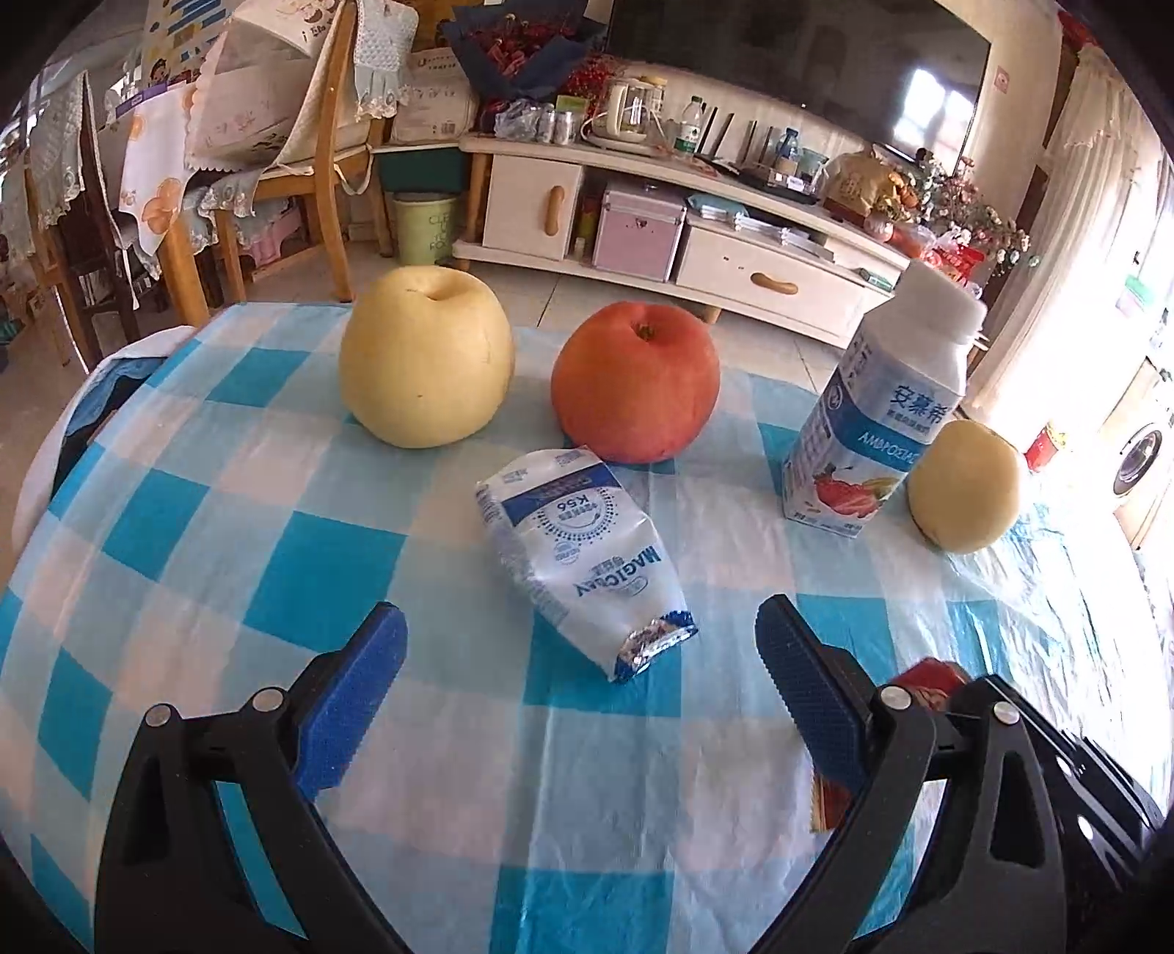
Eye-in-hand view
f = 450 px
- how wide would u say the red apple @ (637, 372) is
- 0.075 m.
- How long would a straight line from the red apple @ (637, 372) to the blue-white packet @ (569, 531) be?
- 0.069 m.
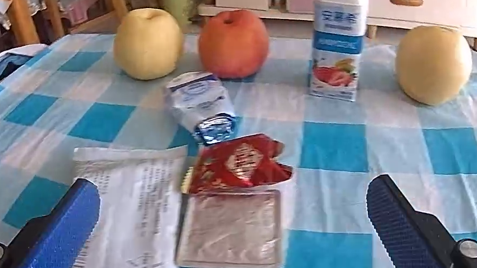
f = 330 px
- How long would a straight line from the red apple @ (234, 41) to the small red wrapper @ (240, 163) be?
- 0.146 m.
